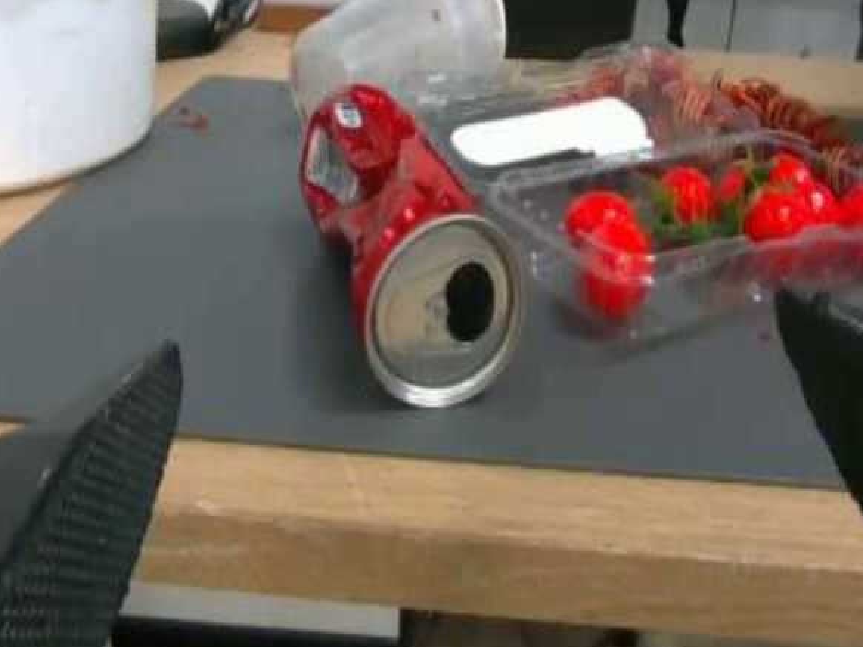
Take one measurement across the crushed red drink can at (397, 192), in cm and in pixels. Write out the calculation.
Physical size ≈ 13.2 cm
Edge pixels: (356, 84), (475, 394)
Size in the image = √((475 - 356)² + (394 - 84)²) = 332 px
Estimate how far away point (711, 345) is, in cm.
28.1
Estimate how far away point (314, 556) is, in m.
0.201
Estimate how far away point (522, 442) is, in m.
0.227
